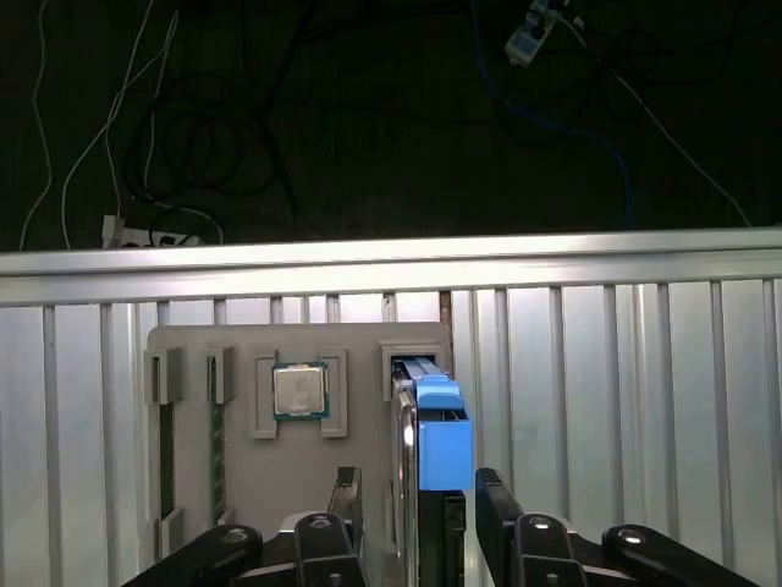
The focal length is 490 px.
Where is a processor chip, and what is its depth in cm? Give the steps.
Position in the image: (299, 382)
Endpoints: (299, 364), (301, 419)
Size in pixels = √((301 - 299)² + (419 - 364)²) = 55 px
Real size ≈ 3.6 cm
Depth = focal length × real size / size in pixels = 490 × 3.6 / 55 = 32.1 cm
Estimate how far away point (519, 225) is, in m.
1.183
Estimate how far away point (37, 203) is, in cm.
115.2
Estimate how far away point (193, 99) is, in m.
1.161
